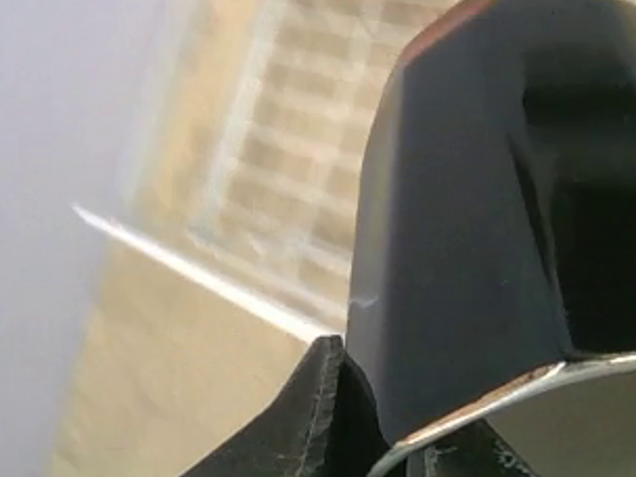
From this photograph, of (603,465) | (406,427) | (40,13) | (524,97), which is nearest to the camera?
(406,427)

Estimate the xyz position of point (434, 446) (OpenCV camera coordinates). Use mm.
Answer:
(14, 24, 94)

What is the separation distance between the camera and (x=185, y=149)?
658mm

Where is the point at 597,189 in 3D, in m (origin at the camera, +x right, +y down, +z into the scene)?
(0.038, -0.007, 0.107)

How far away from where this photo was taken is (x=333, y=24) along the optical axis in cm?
56.9

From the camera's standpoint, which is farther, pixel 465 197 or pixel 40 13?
pixel 40 13

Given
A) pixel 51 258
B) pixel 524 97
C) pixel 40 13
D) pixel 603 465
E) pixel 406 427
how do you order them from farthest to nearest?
pixel 51 258 > pixel 40 13 > pixel 603 465 > pixel 524 97 > pixel 406 427

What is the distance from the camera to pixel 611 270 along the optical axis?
0.098 meters

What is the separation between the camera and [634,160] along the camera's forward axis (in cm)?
10.9

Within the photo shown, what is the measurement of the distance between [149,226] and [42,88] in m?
0.132

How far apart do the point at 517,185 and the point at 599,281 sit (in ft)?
0.068

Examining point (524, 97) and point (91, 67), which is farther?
point (91, 67)

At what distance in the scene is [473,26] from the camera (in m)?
0.140

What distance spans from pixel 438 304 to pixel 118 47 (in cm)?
62.8

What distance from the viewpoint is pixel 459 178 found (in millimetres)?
120

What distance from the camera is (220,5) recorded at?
2.152ft

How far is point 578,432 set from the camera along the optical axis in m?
0.145

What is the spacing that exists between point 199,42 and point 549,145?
58.5cm

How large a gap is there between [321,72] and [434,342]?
0.482 m

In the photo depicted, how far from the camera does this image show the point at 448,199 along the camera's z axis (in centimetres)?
12.0

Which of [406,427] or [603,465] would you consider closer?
[406,427]

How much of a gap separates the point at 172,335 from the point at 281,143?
0.557 feet

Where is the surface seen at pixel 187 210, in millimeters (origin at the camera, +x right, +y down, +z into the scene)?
(-98, -22, 645)
